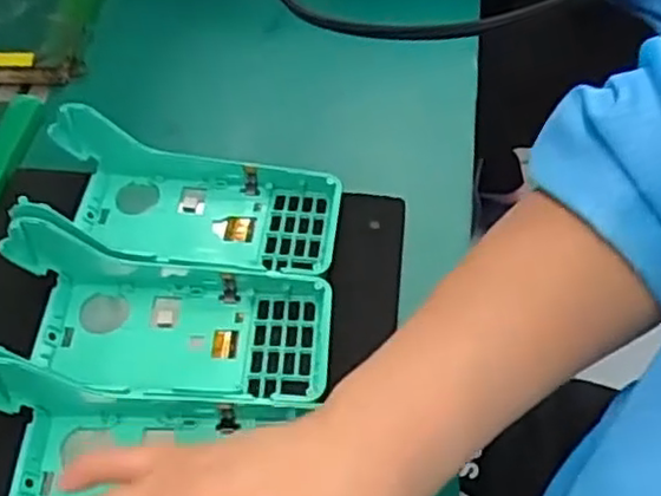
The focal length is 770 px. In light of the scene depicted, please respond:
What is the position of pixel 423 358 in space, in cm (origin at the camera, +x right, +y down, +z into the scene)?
(3.7, 4.4, 30.8)

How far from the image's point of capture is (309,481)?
0.284 metres

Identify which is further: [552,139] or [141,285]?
[141,285]

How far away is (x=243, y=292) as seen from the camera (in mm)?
422

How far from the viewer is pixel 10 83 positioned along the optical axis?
21.66 inches

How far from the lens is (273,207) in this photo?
0.463 metres

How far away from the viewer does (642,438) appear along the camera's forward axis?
0.267 meters

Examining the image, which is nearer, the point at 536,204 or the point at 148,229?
the point at 536,204

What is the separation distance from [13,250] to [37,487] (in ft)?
0.401

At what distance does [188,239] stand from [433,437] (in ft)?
0.664

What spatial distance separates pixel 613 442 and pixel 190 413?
0.651 ft

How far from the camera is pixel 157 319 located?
417mm

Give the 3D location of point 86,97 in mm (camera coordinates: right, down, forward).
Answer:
(-182, -112, 572)

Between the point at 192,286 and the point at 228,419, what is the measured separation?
0.268 feet

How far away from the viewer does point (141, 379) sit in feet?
1.287

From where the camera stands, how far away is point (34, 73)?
0.545m

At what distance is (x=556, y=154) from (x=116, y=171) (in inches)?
10.65

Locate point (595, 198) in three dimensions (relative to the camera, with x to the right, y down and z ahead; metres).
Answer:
(0.106, -0.020, 0.314)

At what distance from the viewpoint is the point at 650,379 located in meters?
0.270

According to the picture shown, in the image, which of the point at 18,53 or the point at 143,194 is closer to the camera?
the point at 143,194

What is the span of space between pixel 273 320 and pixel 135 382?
7.8 cm

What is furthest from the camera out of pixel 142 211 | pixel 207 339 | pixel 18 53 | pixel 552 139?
pixel 18 53

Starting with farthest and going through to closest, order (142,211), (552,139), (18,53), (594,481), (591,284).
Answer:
(18,53) → (142,211) → (552,139) → (591,284) → (594,481)
